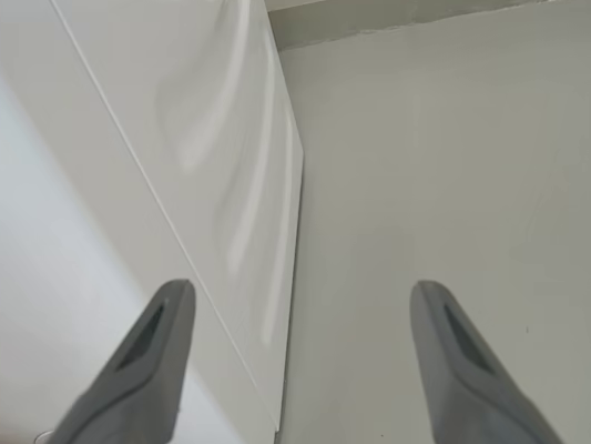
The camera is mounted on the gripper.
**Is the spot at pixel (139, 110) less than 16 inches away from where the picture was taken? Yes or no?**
yes

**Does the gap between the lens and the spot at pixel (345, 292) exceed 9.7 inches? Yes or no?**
yes

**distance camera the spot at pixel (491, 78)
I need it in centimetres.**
about 71.3 centimetres

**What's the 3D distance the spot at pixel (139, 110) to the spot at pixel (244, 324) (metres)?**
about 0.176 metres

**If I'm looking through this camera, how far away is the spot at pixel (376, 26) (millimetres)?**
about 864 millimetres

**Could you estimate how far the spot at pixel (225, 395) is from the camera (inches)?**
about 13.0 inches

